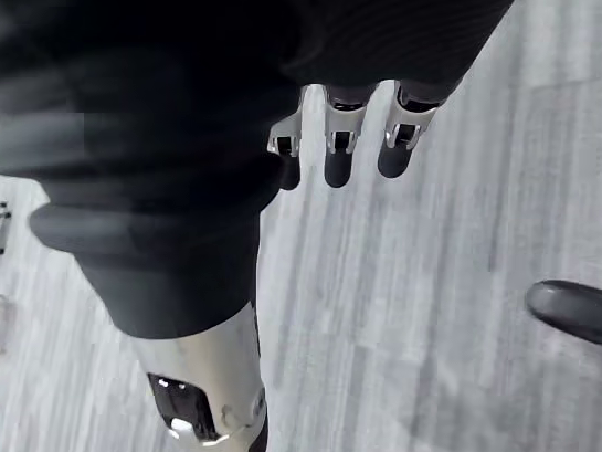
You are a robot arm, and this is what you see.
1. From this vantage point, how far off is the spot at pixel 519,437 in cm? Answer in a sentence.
I'd estimate 45.0 cm.
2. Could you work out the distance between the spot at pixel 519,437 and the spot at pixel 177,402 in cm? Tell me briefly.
Just about 56.4 cm.
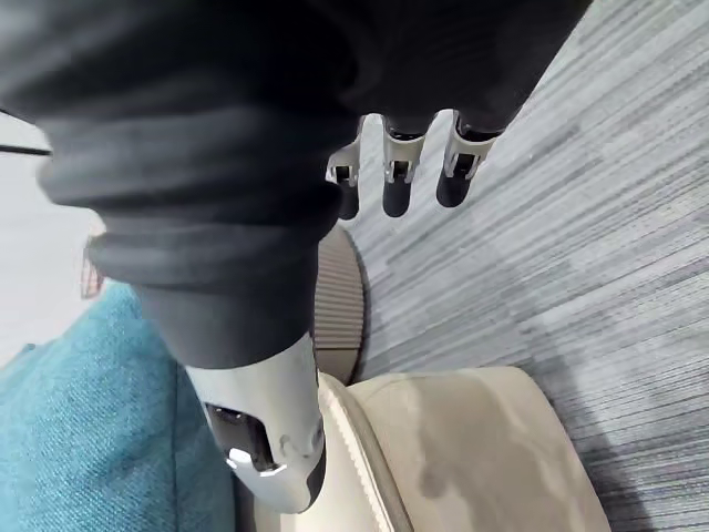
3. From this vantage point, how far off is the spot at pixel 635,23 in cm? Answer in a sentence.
I'd estimate 54.1 cm.
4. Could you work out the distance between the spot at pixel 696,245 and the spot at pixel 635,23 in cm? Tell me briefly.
Just about 38.9 cm.
